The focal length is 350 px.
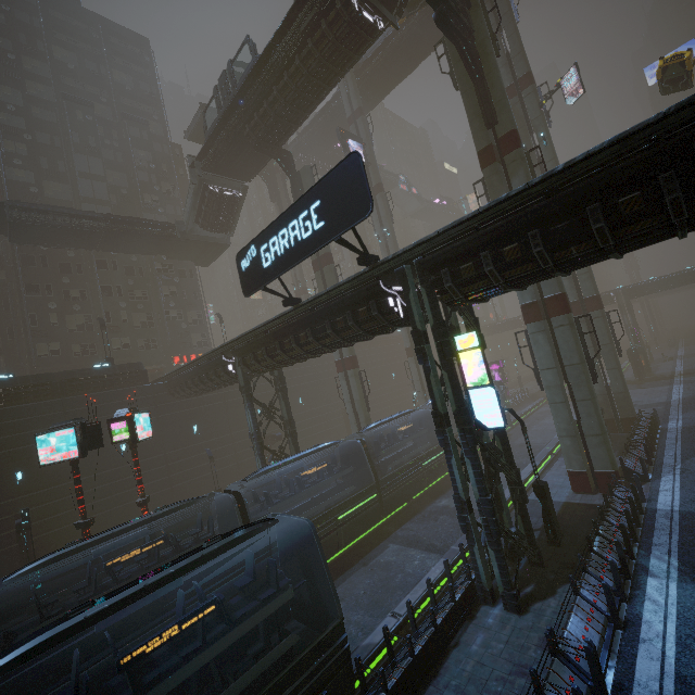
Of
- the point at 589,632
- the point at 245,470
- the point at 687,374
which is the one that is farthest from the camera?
the point at 687,374

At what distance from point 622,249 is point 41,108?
56.1 m

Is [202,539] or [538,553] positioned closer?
[538,553]

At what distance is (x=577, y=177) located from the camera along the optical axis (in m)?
8.74

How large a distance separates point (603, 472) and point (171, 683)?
62.3 ft

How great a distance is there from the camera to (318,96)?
24.1 m

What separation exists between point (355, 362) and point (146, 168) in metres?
38.2

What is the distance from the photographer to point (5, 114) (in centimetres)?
3519

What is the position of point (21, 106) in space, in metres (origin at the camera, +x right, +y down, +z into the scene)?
(-33.89, -24.98, 36.09)

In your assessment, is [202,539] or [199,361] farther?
[199,361]

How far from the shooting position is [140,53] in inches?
1945

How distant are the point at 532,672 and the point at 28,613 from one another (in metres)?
15.4

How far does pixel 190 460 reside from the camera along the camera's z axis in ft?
100

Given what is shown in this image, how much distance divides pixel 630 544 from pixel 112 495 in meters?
31.3

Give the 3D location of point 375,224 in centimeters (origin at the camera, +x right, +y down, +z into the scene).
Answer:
(306, -1363, 3844)

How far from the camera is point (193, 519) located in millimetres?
29141

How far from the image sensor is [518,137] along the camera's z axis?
18266 millimetres

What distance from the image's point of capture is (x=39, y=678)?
37.3 ft

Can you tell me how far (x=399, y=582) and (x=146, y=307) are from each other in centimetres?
3987

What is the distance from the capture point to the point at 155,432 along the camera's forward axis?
29.3 meters

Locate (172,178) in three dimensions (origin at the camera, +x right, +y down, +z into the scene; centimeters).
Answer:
(-2393, -2304, 4741)

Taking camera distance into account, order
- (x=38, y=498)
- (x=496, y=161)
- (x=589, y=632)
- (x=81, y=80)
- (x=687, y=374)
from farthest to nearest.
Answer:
(x=81, y=80), (x=687, y=374), (x=38, y=498), (x=496, y=161), (x=589, y=632)

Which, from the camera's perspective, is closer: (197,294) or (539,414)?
(539,414)
